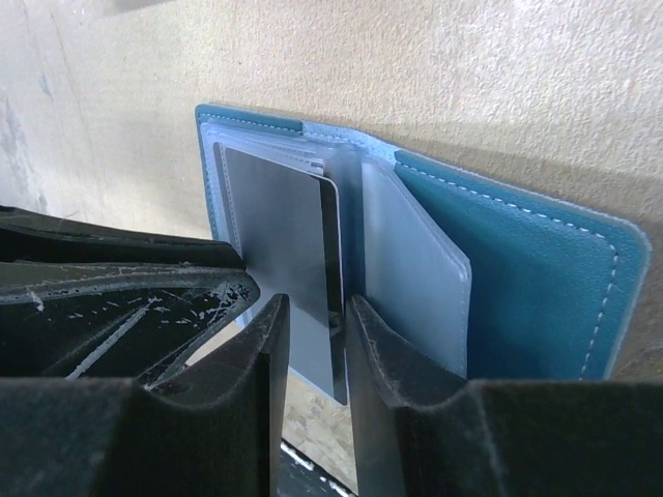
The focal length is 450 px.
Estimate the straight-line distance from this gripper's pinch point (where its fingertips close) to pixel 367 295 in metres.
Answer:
0.020

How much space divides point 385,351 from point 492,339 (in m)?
0.036

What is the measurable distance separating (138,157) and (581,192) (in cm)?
20.8

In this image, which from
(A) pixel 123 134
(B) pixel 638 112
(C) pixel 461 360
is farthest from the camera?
(A) pixel 123 134

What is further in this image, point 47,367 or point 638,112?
point 47,367

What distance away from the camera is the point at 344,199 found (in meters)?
0.126

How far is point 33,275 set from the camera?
116 millimetres

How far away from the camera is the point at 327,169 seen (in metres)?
0.125

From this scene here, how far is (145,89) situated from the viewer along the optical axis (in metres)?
0.202

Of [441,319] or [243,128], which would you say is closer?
[441,319]

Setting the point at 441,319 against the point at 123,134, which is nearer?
the point at 441,319

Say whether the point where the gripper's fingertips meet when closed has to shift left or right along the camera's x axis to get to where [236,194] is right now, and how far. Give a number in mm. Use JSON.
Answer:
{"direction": "left", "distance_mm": 29}

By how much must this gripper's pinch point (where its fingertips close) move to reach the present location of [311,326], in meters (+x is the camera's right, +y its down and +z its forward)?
(-0.002, 0.010, 0.007)

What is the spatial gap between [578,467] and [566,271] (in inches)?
2.87

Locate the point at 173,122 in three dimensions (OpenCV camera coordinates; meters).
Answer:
(-0.069, -0.055, 0.196)

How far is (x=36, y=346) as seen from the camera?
12.5 cm

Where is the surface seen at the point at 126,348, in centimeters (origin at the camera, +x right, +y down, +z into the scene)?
(-6.4, 3.1, 13.8)

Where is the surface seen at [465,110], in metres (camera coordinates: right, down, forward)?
(0.031, -0.032, 0.106)

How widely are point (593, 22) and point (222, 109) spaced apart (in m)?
0.122

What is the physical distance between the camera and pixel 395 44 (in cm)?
11.2

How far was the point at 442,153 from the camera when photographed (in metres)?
0.114

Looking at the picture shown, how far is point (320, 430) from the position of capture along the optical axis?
0.210 meters

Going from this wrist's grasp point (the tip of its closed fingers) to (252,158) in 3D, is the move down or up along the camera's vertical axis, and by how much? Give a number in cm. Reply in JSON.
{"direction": "up", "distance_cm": 4.7}

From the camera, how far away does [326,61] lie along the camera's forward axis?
128 mm

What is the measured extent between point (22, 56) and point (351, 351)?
31.3cm

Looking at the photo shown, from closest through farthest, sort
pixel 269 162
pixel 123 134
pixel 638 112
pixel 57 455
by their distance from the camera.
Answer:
pixel 57 455 → pixel 638 112 → pixel 269 162 → pixel 123 134
